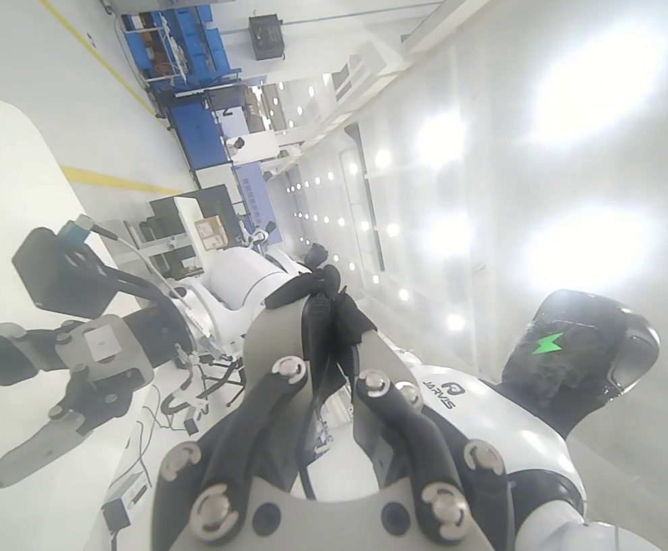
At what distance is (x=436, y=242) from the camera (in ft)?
15.985

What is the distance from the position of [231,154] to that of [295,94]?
176.6 cm

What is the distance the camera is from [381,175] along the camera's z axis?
590.2 cm

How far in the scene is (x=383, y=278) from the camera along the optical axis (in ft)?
21.088

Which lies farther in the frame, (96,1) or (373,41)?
(373,41)

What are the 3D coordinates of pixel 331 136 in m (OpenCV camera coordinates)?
(-0.034, -2.824, 6.592)

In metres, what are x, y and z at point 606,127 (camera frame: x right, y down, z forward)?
(2.406, -1.278, 2.750)

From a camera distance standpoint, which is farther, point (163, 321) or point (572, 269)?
point (572, 269)

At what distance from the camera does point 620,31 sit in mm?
2618

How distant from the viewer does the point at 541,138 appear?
3.256 m

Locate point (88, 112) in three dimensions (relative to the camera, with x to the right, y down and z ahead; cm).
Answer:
(-207.1, -135.0, 273.4)

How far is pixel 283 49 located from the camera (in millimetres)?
4896

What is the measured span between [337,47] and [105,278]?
613.9 centimetres

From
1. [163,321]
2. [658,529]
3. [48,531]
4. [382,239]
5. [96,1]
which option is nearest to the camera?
[163,321]

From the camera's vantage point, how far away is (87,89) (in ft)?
9.528

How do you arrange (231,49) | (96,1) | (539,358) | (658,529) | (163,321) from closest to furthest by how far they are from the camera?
(163,321) → (539,358) → (658,529) → (96,1) → (231,49)

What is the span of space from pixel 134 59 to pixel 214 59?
3.654ft

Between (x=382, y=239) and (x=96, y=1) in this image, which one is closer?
(x=96, y=1)

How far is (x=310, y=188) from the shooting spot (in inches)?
263.34

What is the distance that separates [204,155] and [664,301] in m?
6.427

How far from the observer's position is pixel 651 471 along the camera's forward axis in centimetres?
259.6

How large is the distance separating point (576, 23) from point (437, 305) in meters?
3.559

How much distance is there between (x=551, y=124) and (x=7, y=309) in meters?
4.116
